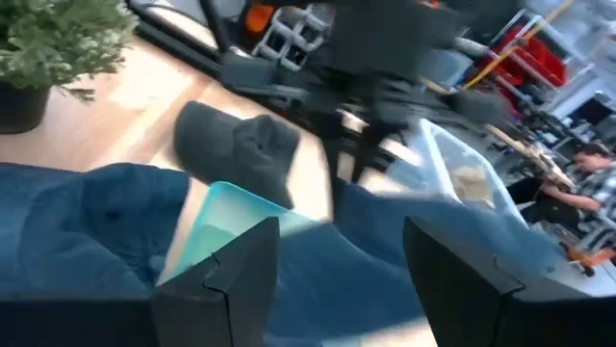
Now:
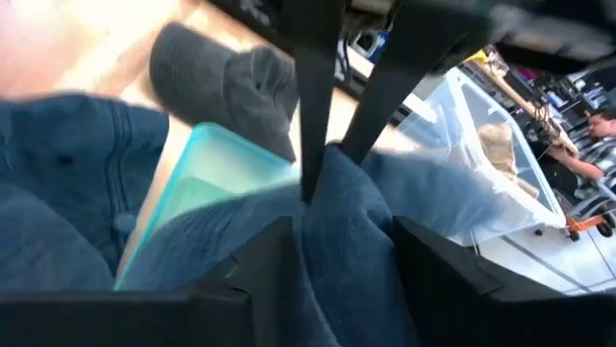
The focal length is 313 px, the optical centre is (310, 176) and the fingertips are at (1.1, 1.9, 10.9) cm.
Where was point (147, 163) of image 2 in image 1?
[172, 215]
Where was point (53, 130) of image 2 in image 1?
[106, 192]
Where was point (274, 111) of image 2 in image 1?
[275, 167]
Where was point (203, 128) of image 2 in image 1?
[218, 185]
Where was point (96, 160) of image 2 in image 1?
[136, 214]
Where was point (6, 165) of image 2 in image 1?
[74, 220]
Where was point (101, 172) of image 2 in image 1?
[139, 223]
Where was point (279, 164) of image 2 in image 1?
[280, 212]
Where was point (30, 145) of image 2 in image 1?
[90, 204]
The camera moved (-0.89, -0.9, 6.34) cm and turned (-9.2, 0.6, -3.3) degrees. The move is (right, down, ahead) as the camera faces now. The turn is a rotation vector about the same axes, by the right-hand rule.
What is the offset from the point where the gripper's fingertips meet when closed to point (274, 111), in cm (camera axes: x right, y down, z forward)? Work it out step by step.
Match in image 1: (275, 167)
Lens distortion: small
Without the rotation = (275, 167) rotated by (9.2, -0.6, 3.3) degrees = (273, 114)
Disparity in y = 114 - 111 = 3 px, too small to triangulate
Depth by eye ≈ 34.8 cm
Right of the camera = (x - centre x) · depth / focal length = (274 - 310) · 34.8 / 313 = -4.0 cm
Down from the camera = (y - centre y) · depth / focal length = (111 - 176) · 34.8 / 313 = -7.2 cm
Offset = (right, down, depth) - fingertips = (-4.0, -7.2, 34.8) - (1.1, 1.9, 10.9) = (-5.1, -9.1, 23.9) cm
Would closing now pinch that exact spot? no
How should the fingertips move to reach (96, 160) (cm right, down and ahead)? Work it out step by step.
Match in image 1: (136, 214)
Lens distortion: small
Without the rotation = (136, 214) rotated by (9.2, -0.6, 3.3) degrees = (132, 153)
Disparity in x = 132 - 96 = 36 px
Pixels from centre = 132 - 310 = -178 px
Depth = (focal length · move right - pixels from centre · move ahead) / disparity = (313 · (-0.89) - (-178) · 6.34) / 36 = (-278.57 - (-1128.52)) / 36 = 849.95 / 36 = 23.6 cm
Right of the camera ≈ -16.3 cm
Down from the camera ≈ -1.2 cm
Offset = (right, down, depth) - fingertips = (-16.3, -1.2, 23.6) - (1.1, 1.9, 10.9) = (-17.4, -3.1, 12.7) cm
Would closing now pinch that exact spot? no
